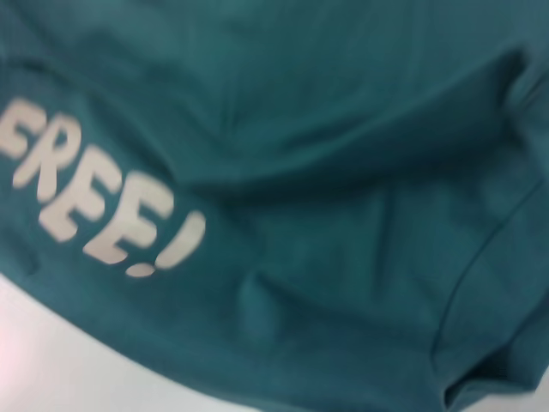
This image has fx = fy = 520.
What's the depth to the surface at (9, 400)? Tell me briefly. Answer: Roughly 28.8 centimetres from the viewpoint.
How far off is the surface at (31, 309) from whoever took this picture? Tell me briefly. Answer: Depth: 30.3 centimetres.
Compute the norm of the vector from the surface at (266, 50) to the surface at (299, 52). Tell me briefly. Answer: Approximately 2.1 centimetres.
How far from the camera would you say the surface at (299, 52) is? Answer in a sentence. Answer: It's 31.1 centimetres away.
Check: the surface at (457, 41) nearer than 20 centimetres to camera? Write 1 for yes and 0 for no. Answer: 0
